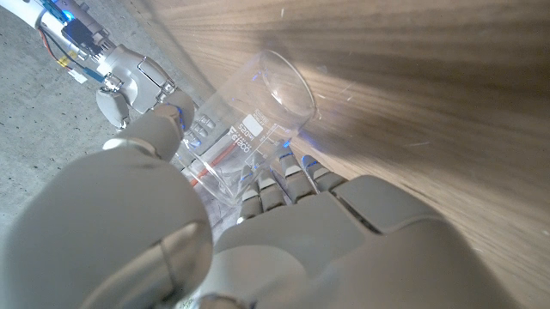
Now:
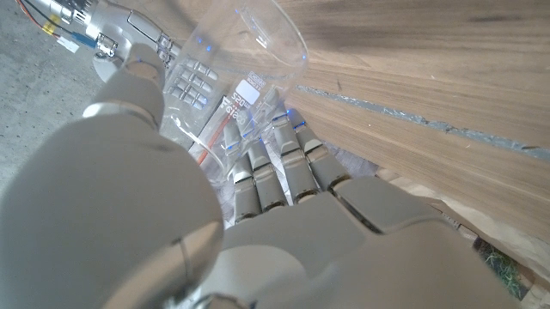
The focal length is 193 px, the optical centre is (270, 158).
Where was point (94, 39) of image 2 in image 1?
[103, 76]
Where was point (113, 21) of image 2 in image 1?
[125, 64]
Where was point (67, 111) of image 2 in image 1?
[72, 113]
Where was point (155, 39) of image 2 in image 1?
[160, 84]
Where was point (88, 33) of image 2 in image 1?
[99, 70]
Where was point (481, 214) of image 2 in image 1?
out of view
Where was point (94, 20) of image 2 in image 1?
[108, 61]
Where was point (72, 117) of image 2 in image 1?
[76, 120]
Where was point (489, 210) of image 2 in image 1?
out of view
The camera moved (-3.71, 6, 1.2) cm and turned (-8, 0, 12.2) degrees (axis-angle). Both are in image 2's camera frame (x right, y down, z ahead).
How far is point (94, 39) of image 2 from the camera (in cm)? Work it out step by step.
In image 1: (103, 76)
Lens distortion: small, but non-square pixels can throw off triangulation
Estimated depth ≈ 29.7 cm
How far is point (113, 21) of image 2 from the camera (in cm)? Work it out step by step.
In image 1: (125, 64)
Lens distortion: small, but non-square pixels can throw off triangulation
Estimated depth ≈ 29.6 cm
